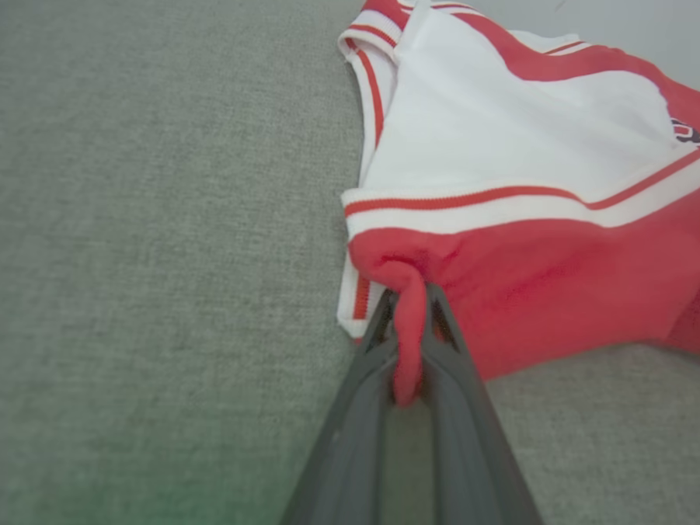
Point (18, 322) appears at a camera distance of 3.8 inches.
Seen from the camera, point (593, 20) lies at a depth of 16.3 inches.
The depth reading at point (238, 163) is 5.3 inches.
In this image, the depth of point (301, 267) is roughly 4.4 inches.
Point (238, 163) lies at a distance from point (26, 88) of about 3.2 inches.
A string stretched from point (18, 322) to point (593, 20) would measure 22.5 inches.
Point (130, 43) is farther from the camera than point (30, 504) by 3.7 inches.
